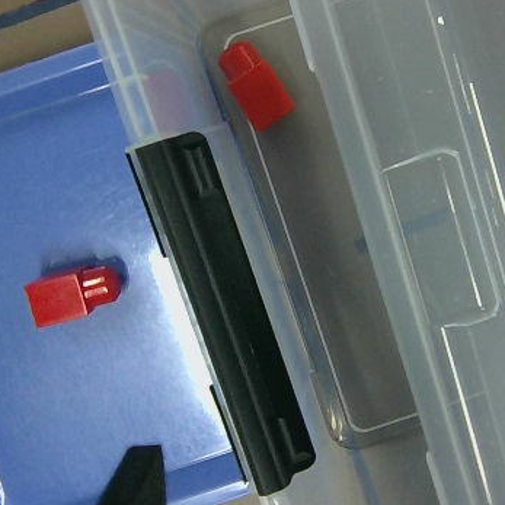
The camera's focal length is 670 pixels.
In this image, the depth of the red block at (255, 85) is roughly 44.2 centimetres.
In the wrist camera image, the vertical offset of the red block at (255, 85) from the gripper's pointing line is 10.8 centimetres up.
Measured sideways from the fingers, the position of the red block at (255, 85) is 5.7 centimetres left.
